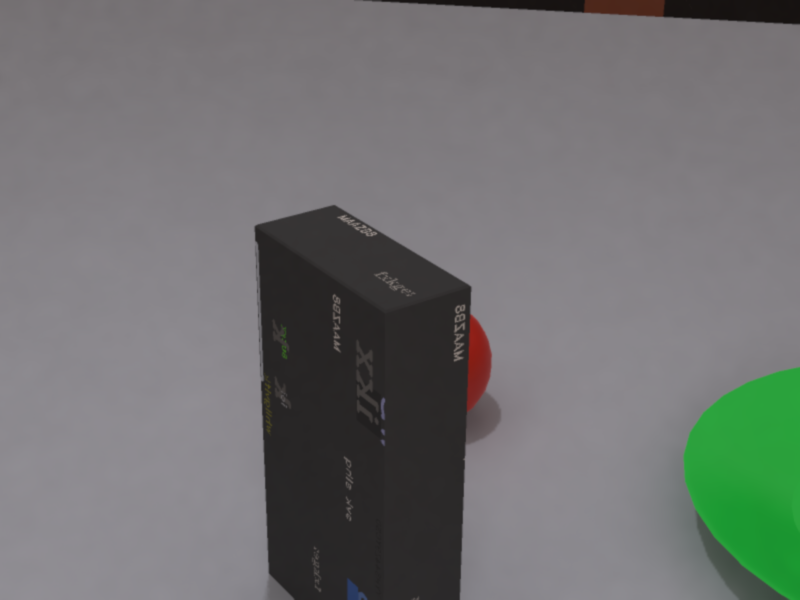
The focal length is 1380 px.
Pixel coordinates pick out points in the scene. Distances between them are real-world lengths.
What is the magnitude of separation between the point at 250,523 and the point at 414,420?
17.7 cm

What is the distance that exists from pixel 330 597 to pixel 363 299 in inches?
5.89

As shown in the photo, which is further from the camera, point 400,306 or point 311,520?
point 311,520

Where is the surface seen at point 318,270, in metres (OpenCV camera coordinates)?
(-0.030, -0.011, 0.507)

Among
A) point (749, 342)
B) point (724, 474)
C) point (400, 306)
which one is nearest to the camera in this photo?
point (400, 306)

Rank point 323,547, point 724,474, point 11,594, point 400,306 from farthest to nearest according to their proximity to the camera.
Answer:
point 724,474 → point 11,594 → point 323,547 → point 400,306

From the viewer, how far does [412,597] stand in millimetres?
540

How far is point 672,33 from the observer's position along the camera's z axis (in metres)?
1.407

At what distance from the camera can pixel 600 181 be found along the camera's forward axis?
41.04 inches

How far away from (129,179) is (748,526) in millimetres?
578

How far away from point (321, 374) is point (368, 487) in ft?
0.152

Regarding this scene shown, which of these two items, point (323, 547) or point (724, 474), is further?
point (724, 474)

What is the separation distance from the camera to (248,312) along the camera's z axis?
0.844 metres

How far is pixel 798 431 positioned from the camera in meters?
0.709

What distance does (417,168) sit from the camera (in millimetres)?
1063

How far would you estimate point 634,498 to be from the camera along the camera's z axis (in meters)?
0.672

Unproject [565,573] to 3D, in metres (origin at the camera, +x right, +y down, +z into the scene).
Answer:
(0.074, 0.122, 0.619)

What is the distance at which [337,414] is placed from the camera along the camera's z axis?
20.60 inches

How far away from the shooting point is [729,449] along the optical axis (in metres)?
0.681

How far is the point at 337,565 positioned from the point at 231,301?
329 millimetres

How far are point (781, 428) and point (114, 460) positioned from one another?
0.339 metres

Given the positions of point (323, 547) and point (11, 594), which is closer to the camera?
point (323, 547)

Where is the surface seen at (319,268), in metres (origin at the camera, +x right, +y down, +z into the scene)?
(-0.029, -0.012, 0.506)
